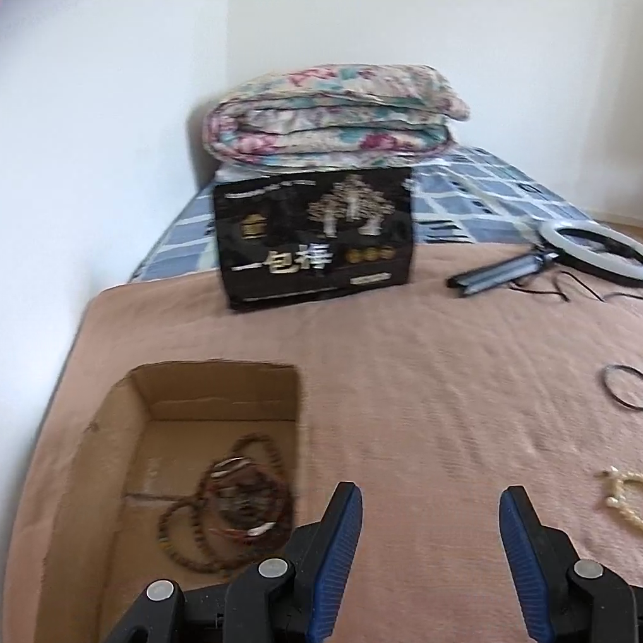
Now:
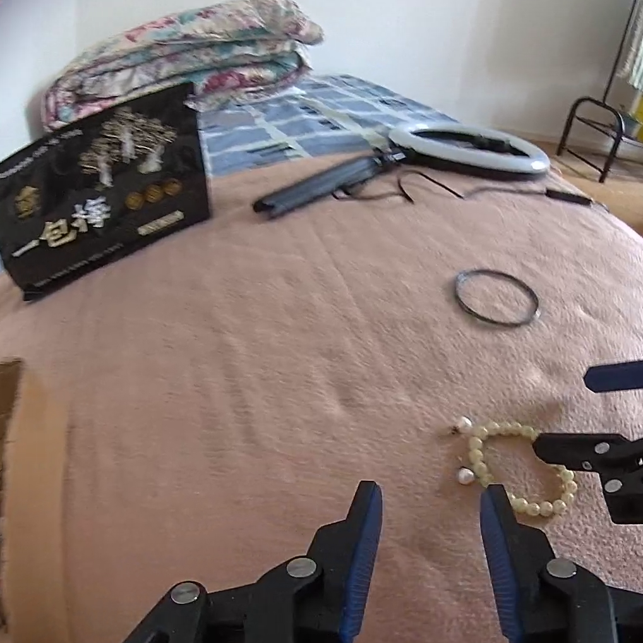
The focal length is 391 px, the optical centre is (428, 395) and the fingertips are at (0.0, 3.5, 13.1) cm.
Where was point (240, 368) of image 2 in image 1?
[464, 411]
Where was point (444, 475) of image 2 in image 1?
[598, 499]
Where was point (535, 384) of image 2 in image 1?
out of view
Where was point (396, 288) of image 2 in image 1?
[565, 372]
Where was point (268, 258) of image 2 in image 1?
[468, 329]
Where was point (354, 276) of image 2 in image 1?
[535, 358]
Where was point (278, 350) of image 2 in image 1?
[491, 403]
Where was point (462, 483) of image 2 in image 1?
[609, 506]
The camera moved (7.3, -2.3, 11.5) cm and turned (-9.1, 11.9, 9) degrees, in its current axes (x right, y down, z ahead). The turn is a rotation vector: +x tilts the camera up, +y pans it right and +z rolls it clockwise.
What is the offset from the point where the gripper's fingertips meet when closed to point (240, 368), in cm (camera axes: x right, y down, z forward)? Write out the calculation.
In image 1: (464, 411)
Lens distortion: too large to triangulate
Estimated depth ≈ 22.0 cm
Right of the camera ≈ -11.5 cm
Down from the camera ≈ -1.7 cm
From the fingertips = (right, down, depth) − fingertips = (-11.5, -1.7, 22.0) − (0.0, 3.5, 13.1) = (-11.5, -5.2, 8.9) cm
Between the fingers? no
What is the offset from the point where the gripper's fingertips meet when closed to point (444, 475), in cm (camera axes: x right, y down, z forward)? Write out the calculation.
In image 1: (598, 499)
Lens distortion: too large to triangulate
Estimated depth ≈ 20.0 cm
Right of the camera = (x − centre x) × depth ÷ focal length = (444 − 428) × 20.0 ÷ 391 = 0.8 cm
Down from the camera = (y − centre y) × depth ÷ focal length = (475 − 395) × 20.0 ÷ 391 = 4.1 cm
From the fingertips = (right, down, depth) − fingertips = (0.8, 4.1, 20.0) − (0.0, 3.5, 13.1) = (0.8, 0.6, 6.9) cm
Between the fingers? no
